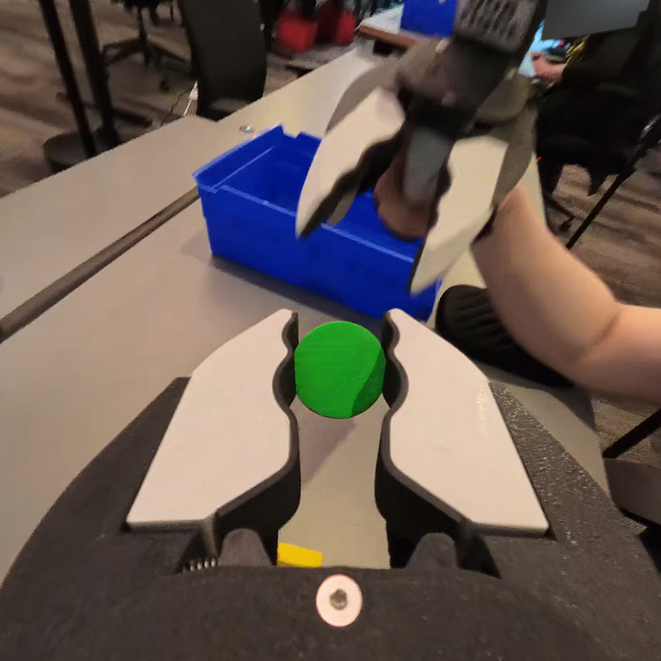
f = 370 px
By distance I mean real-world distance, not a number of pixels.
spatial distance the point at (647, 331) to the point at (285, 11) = 499.7 centimetres
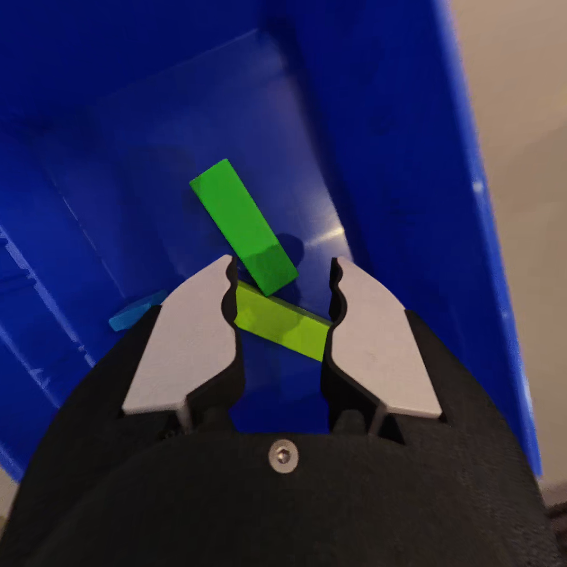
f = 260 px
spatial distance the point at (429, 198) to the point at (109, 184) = 19.4 centimetres
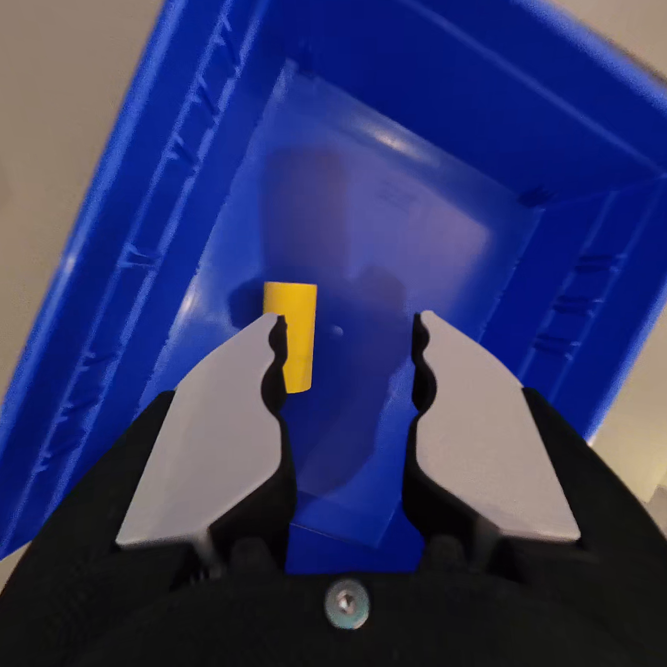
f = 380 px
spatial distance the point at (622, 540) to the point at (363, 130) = 22.9 centimetres
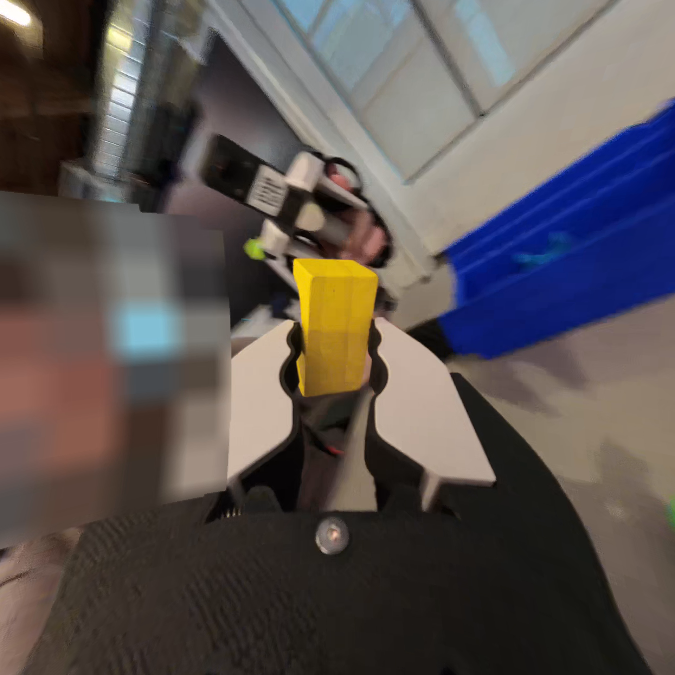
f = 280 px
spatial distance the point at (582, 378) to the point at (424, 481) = 30.3 centimetres
